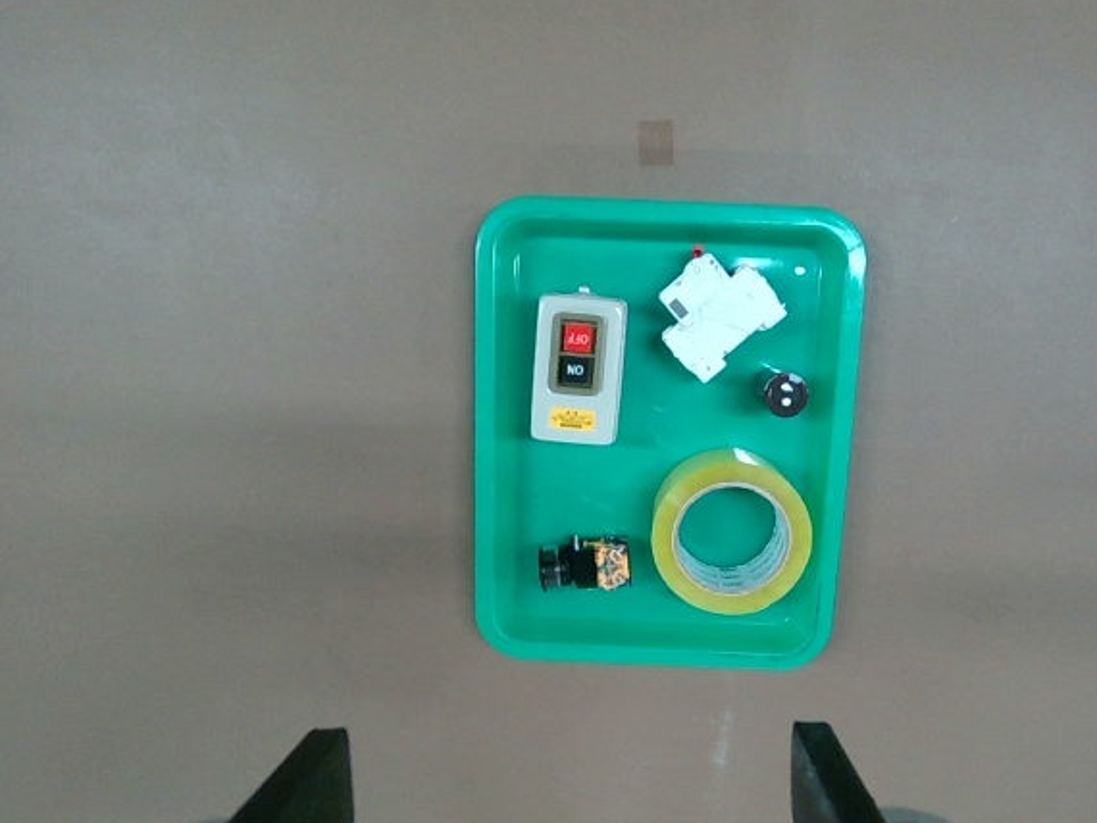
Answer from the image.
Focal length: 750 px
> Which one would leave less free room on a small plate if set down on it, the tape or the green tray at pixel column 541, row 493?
the green tray
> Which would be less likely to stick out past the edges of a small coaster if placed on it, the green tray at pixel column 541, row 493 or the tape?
the tape
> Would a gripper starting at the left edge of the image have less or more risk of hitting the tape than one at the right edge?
less
